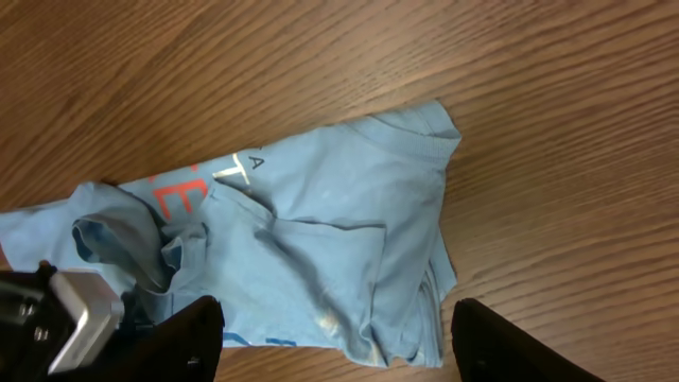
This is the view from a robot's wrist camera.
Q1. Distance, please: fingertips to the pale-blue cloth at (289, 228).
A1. 206 millimeters

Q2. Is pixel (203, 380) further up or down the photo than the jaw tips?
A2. down

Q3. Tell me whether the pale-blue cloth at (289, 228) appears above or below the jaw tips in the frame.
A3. above

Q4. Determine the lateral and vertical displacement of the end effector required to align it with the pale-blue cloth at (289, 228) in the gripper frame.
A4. 42 millimeters left, 83 millimeters down

